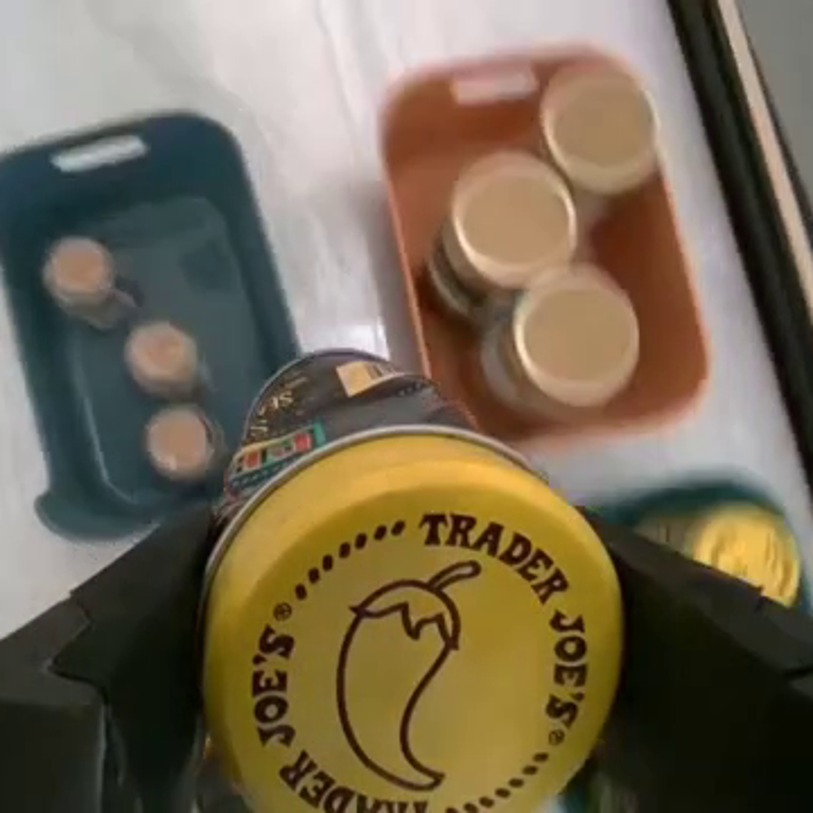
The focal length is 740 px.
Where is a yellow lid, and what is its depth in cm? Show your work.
Location: (412, 613)
Edges: (206, 623), (619, 623)
Span in the image = 619 - 206 = 413 px
True span: about 4.7 cm
Distance = focal length * true span / span in the image = 740 * 4.7 / 413 = 8.4 cm
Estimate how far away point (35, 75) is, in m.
0.468
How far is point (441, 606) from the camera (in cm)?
8.2
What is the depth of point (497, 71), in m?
0.397
